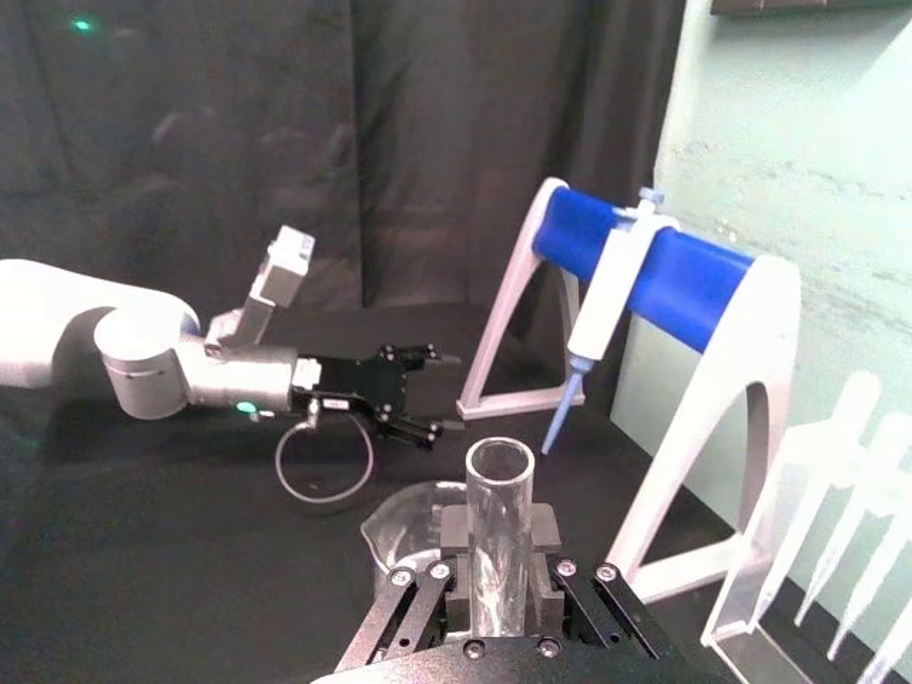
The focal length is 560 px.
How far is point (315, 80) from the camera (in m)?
0.755
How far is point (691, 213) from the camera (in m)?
0.892
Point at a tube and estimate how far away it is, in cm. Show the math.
Position in the image: (499, 462)
Edges: (469, 537), (530, 537)
Apparent span = 530 − 469 = 61 px
Physical span ≈ 1.5 cm
Depth = focal length × physical span ÷ apparent span = 560 × 1.5 ÷ 61 = 13.8 cm
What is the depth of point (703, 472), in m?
0.951
